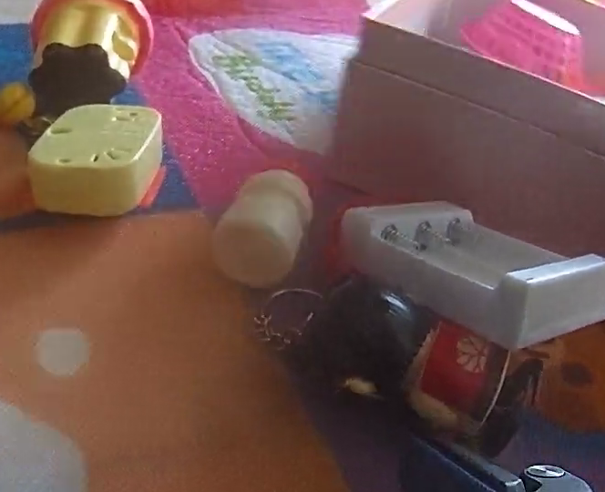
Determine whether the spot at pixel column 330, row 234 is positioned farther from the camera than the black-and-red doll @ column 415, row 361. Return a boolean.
True
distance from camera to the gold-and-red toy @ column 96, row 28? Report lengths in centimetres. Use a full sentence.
Seen from the camera, the gold-and-red toy @ column 96, row 28 lies at a depth of 26.1 centimetres.
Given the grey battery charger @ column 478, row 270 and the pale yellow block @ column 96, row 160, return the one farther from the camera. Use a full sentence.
Of the grey battery charger @ column 478, row 270 and the pale yellow block @ column 96, row 160, the more distant from the viewpoint is the pale yellow block.
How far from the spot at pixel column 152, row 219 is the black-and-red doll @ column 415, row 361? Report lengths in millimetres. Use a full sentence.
Between the black-and-red doll @ column 415, row 361 and the spot at pixel column 152, row 219, the distance is 109 millimetres.
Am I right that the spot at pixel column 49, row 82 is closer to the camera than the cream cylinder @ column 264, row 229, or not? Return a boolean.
False
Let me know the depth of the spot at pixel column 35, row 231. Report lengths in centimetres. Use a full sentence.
The range from the camera to the spot at pixel column 35, row 231 is 21.8 centimetres.
